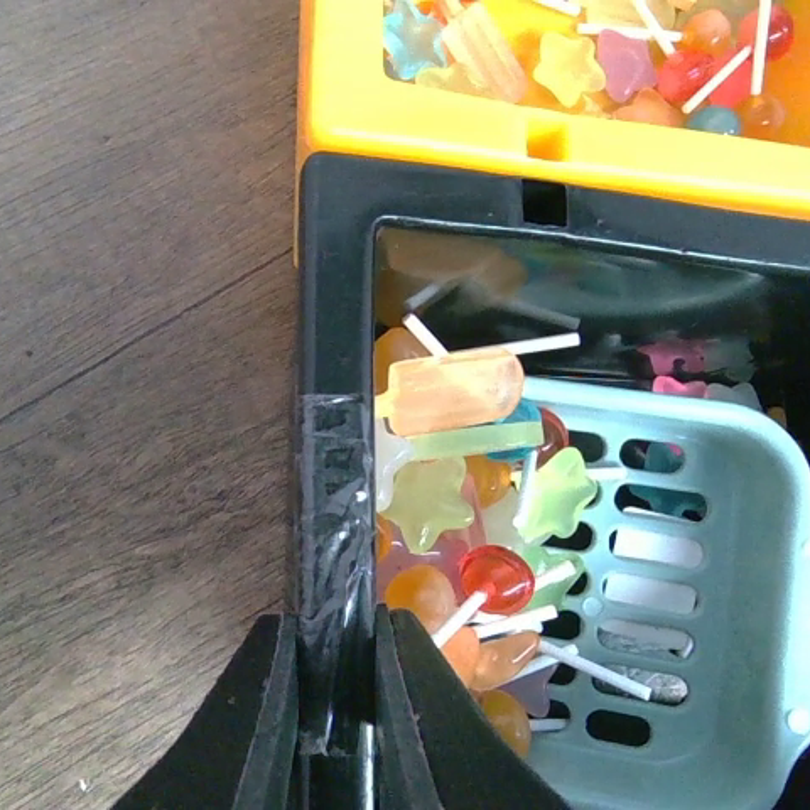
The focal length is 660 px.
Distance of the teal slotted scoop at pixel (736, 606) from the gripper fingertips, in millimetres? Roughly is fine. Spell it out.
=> ninety-six millimetres
